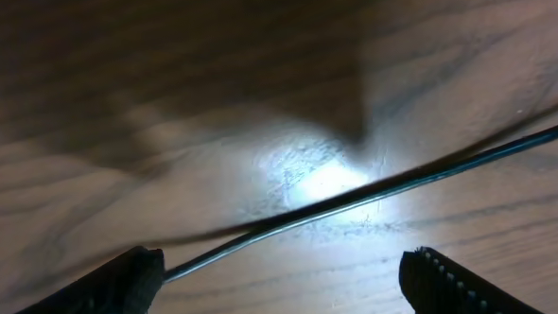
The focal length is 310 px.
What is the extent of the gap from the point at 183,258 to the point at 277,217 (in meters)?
0.046

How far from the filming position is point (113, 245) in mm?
131

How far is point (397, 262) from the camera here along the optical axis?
5.57 inches

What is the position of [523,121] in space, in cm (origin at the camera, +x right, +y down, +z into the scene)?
(9.1, -1.3, 11.1)

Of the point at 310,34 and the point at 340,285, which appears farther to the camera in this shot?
the point at 340,285

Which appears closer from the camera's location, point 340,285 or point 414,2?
point 414,2

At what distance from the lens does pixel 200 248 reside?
5.23 inches

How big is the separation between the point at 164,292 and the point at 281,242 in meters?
0.062

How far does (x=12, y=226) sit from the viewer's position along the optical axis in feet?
0.408

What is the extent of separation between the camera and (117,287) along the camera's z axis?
80mm

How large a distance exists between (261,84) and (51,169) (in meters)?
0.084

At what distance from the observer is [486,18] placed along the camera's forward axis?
95mm

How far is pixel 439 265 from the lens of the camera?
0.083 meters

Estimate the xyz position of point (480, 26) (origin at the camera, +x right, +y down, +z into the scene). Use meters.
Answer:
(0.065, -0.042, 0.096)

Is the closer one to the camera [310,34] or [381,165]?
[310,34]

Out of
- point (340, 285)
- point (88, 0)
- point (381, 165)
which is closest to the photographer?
point (88, 0)

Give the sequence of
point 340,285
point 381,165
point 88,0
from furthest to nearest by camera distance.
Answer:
1. point 340,285
2. point 381,165
3. point 88,0

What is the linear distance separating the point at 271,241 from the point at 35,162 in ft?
0.310

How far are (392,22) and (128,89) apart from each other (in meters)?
0.087

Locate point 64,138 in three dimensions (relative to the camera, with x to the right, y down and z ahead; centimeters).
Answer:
(-7.5, -0.6, 10.8)

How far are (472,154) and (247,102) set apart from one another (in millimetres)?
88

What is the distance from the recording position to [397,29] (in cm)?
9.6

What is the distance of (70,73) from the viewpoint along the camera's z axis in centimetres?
9.9
